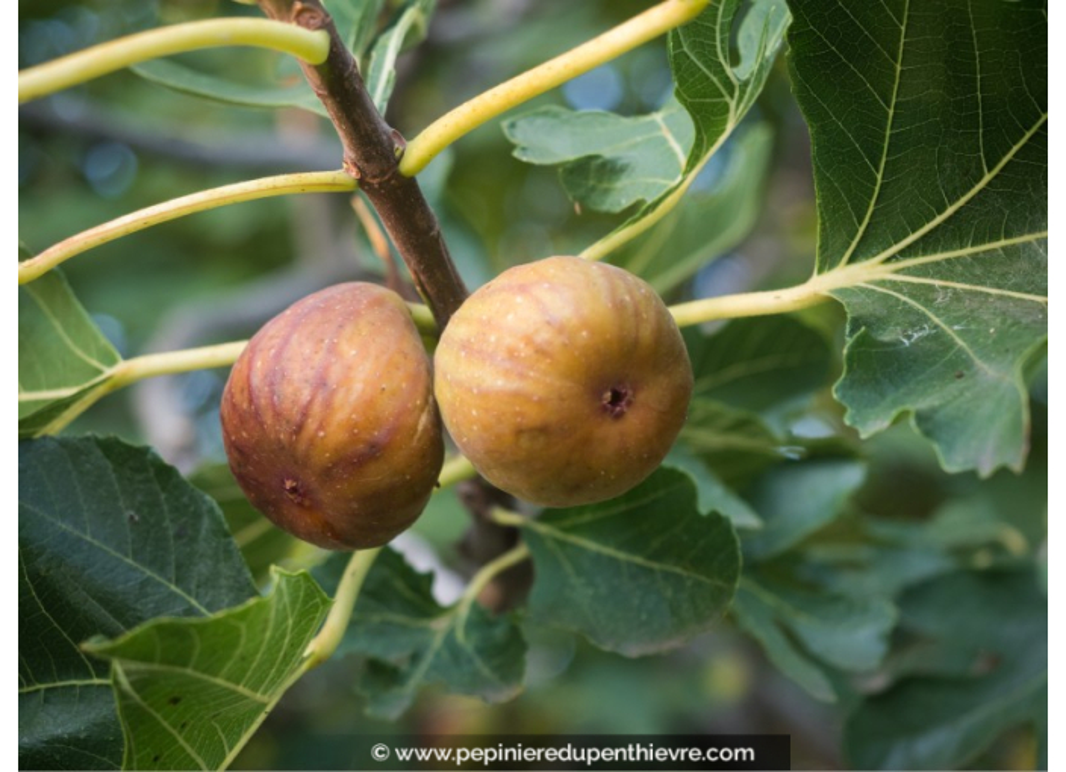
camera-to-sunlit leaf at (606, 152) distance - 37.2 centimeters
camera-to-green stem at (182, 211) distance - 30.1 centimeters
camera-to-fig at (336, 420) distance - 30.6 centimeters
camera-to-spot at pixel (465, 403) distance - 30.2 centimeters
camera-to-spot at pixel (132, 483) distance - 35.1 centimeters
camera-to-spot at pixel (730, 196) distance - 49.7 centimeters
depth to the spot at pixel (969, 427) - 30.0 centimeters
